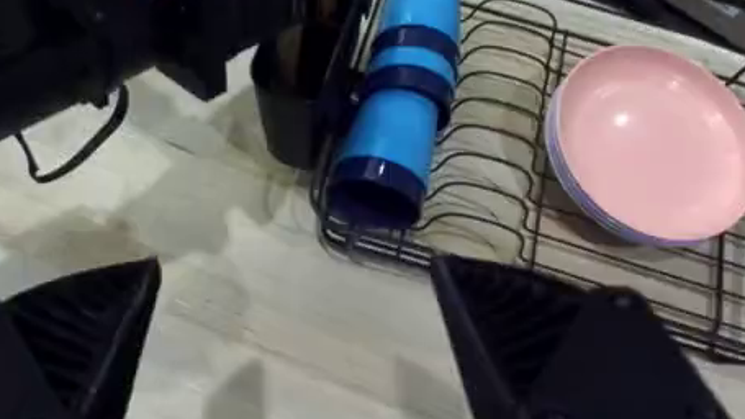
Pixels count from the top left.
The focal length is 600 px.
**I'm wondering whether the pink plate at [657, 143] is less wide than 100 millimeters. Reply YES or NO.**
NO

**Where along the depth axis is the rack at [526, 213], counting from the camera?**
about 522 millimeters

